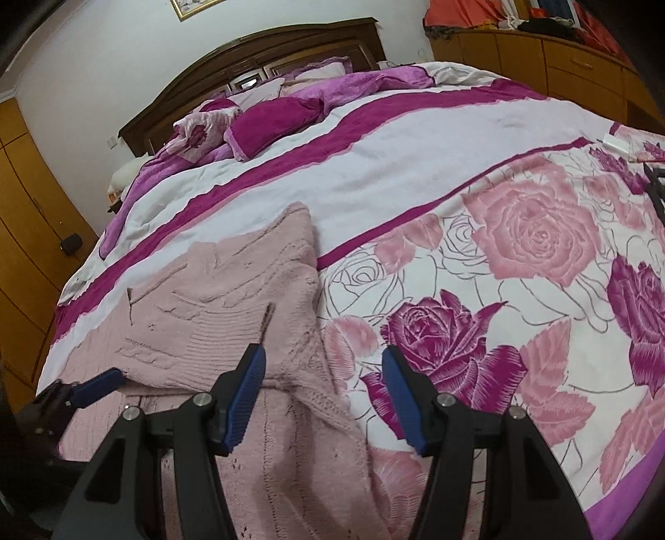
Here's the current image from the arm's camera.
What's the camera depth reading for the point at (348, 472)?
10.5 cm
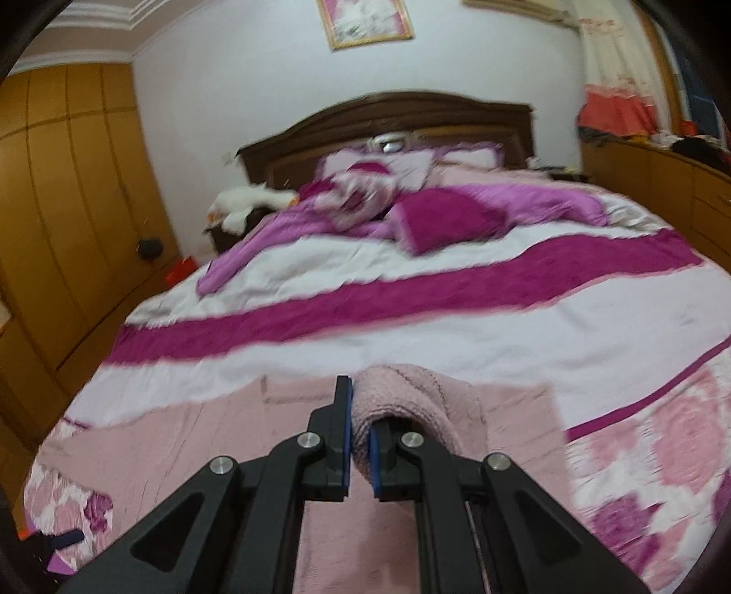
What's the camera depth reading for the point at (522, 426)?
20.1 cm
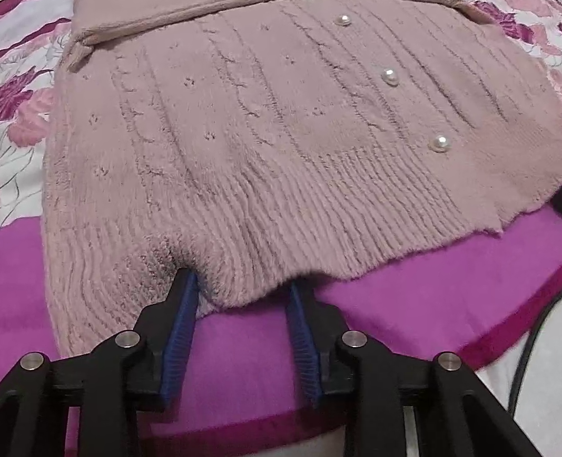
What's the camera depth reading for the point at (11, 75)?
20.8 cm
